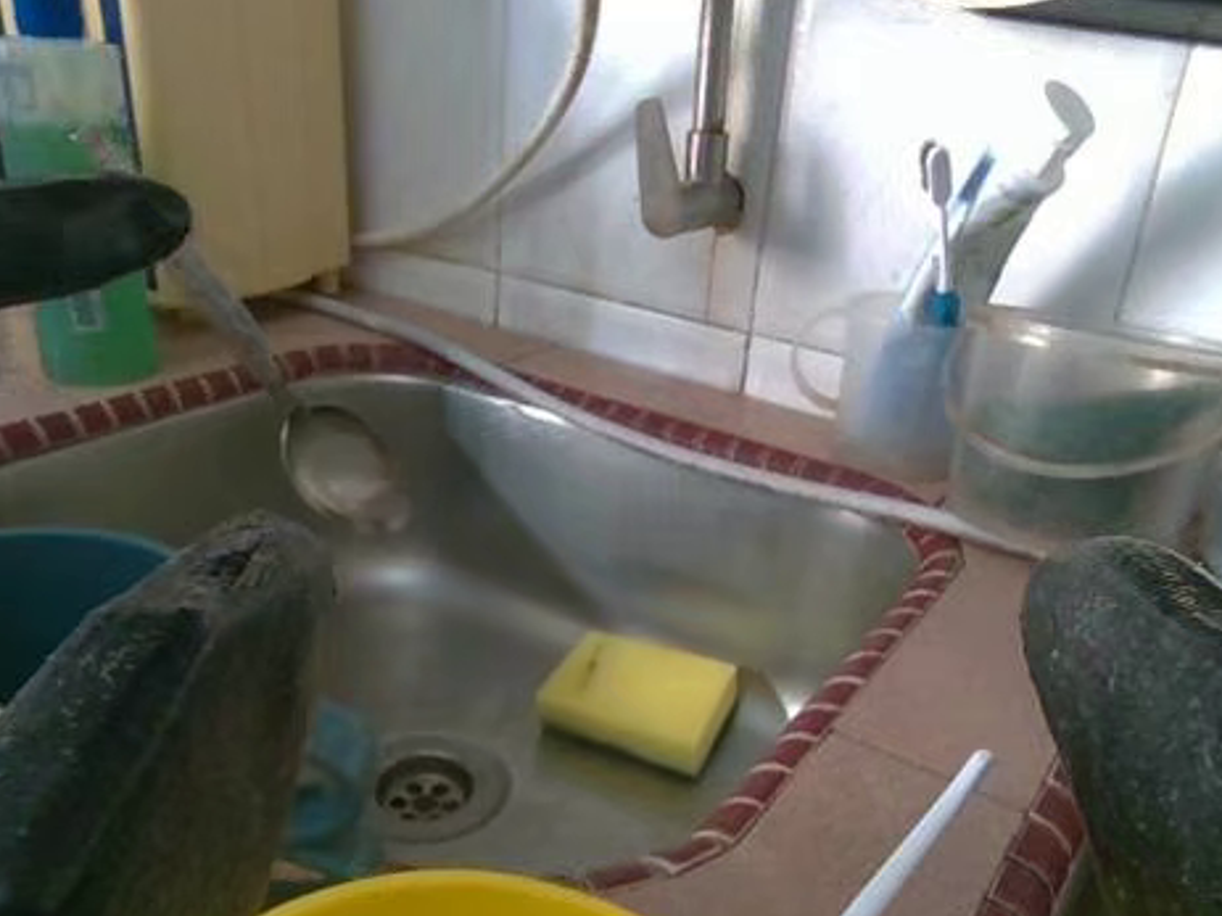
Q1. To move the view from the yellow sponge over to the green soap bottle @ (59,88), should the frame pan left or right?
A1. left

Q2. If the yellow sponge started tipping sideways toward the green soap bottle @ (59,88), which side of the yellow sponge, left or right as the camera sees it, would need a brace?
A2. left

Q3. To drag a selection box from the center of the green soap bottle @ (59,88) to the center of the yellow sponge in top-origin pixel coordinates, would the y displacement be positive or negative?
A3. positive

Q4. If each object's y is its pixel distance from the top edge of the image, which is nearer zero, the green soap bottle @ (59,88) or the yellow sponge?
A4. the green soap bottle

